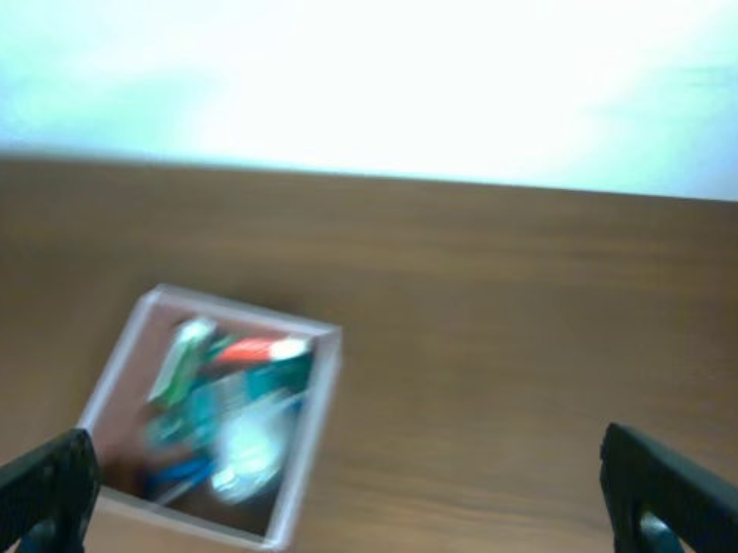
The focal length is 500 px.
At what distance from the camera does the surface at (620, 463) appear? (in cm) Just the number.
9.1

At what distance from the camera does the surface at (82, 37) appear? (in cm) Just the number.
54.3

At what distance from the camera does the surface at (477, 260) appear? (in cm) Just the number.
63.1

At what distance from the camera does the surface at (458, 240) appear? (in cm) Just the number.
64.4

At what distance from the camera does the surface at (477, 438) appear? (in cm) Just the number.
52.1

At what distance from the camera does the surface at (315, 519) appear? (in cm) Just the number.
47.5

